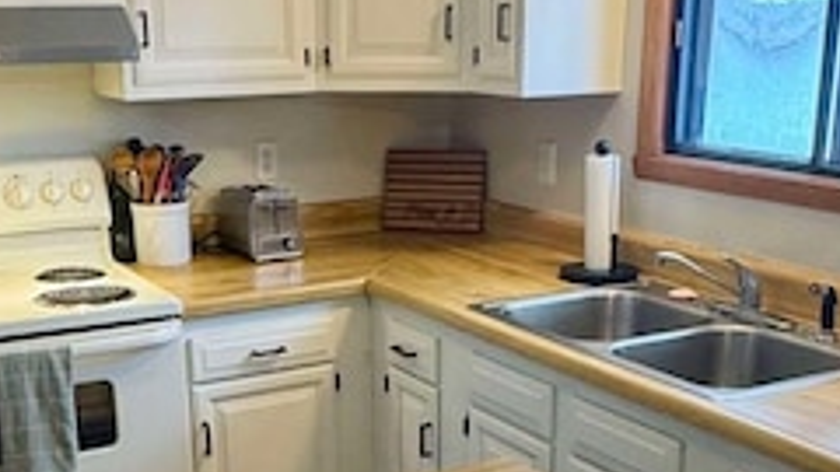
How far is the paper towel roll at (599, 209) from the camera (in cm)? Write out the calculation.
Endpoints: (602, 141), (598, 277)
True size ~ 33.3 cm
Size in pixels = sqrt((602 - 598)**2 + (277 - 141)**2) = 136 px
Focal length ~ 1190 px
Distance = focal length * true size / size in pixels = 1190 * 33.3 / 136 = 291.4 cm
